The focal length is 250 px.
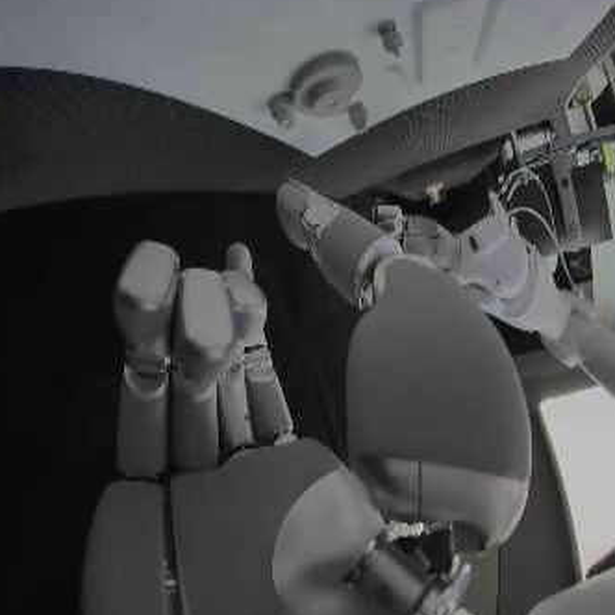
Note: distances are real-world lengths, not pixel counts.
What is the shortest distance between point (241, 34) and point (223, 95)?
0.05 meters

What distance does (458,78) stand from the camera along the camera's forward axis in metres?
0.21

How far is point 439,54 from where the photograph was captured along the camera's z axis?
6.27 inches

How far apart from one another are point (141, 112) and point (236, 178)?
201mm

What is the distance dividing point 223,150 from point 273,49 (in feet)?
0.43

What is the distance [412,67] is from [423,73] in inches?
0.67

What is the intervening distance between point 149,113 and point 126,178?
0.09m

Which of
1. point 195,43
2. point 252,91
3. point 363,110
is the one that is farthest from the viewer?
point 363,110

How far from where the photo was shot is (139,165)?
188 mm

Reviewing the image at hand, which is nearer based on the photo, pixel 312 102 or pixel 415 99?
pixel 312 102

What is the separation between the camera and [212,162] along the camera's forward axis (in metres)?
0.25

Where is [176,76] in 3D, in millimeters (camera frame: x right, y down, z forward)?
(-80, -114, 116)

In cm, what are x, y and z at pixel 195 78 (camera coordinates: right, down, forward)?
(-7.1, -11.8, 12.4)

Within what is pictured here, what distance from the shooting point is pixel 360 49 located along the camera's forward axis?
146 mm

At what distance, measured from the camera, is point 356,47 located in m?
0.14

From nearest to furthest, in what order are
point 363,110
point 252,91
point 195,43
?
point 195,43 → point 252,91 → point 363,110

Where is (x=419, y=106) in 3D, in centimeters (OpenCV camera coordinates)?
(15.1, -21.2, 27.3)

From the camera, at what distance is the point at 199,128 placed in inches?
7.18

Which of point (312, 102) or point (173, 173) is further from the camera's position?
point (173, 173)

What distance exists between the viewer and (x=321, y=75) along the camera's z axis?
150 millimetres

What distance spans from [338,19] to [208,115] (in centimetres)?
11.7

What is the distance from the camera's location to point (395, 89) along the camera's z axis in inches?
8.50
